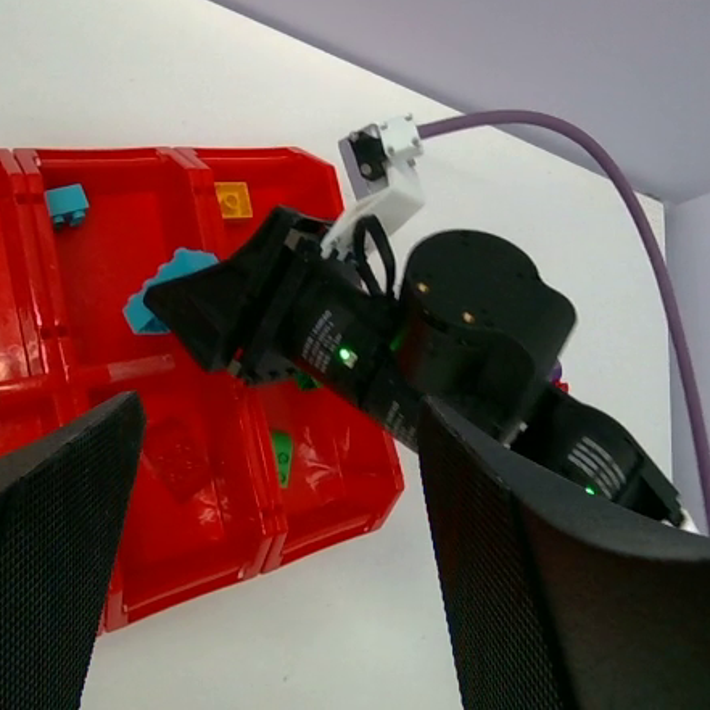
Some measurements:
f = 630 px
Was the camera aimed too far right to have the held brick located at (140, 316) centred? yes
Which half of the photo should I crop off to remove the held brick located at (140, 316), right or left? left
